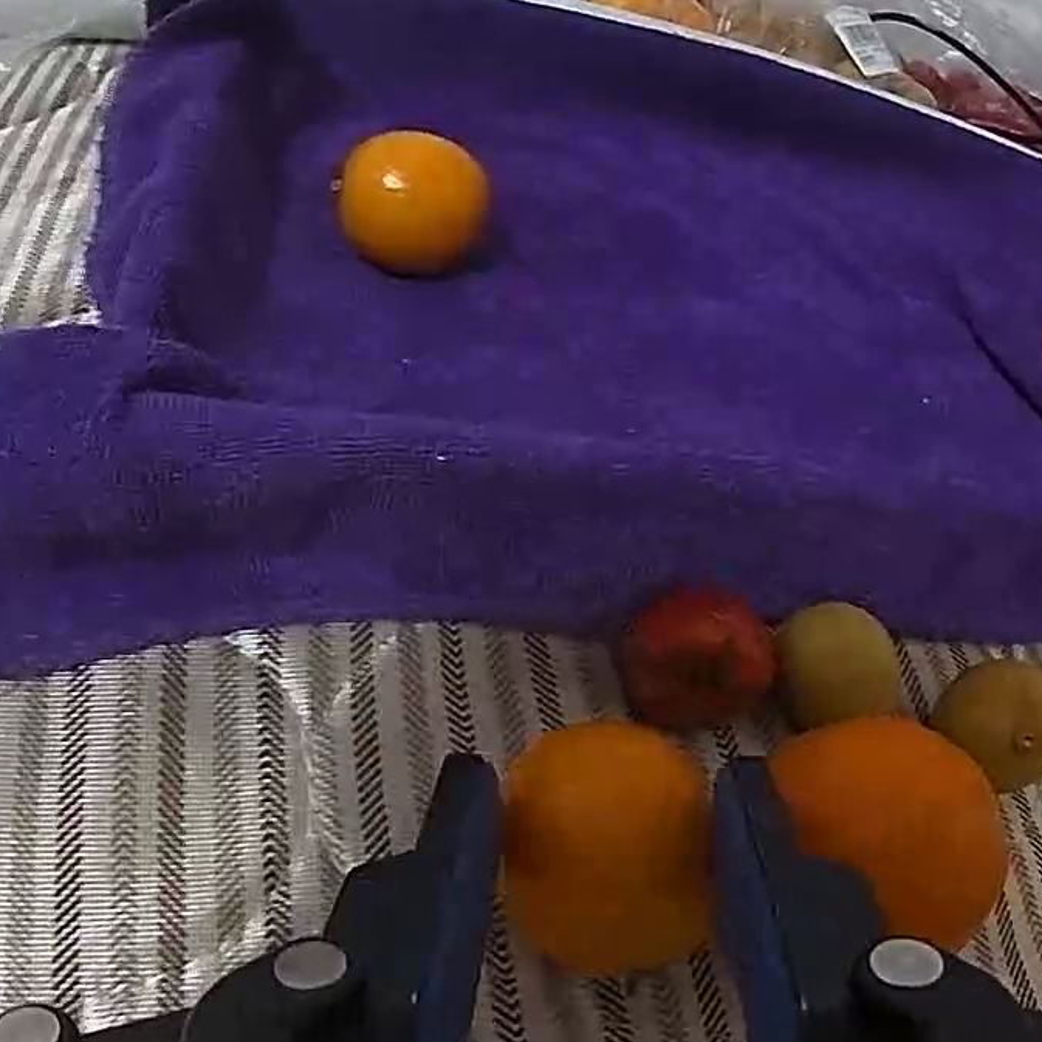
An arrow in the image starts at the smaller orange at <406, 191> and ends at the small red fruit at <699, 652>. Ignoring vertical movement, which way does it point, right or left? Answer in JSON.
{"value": "right"}
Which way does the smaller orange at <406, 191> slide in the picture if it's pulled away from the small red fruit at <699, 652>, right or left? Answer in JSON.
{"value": "left"}
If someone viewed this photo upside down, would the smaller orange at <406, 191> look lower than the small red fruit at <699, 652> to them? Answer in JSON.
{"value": "yes"}
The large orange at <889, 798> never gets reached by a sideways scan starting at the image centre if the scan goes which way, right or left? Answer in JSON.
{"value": "left"}
